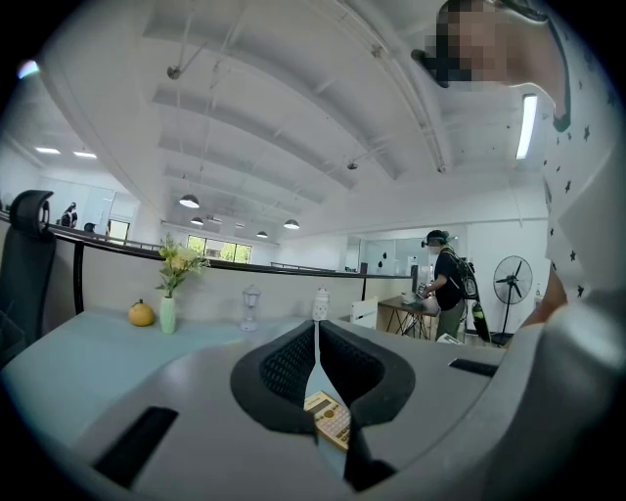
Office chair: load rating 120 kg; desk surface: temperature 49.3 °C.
Q: Let me know the depth of the spot at (x=320, y=303). Report lengths in m.
A: About 0.76 meters from the camera.
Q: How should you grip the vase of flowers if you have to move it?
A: Gently, around the vase, keeping it upright
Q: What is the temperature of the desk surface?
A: 49.3 °C
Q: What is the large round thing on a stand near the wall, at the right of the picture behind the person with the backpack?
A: A fan
Q: Out of the spot at pixel (x=227, y=200) and the spot at pixel (x=425, y=169), which is closer in?
A: The spot at pixel (x=425, y=169) is closer to the camera.
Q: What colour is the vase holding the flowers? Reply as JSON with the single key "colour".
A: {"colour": "light green"}
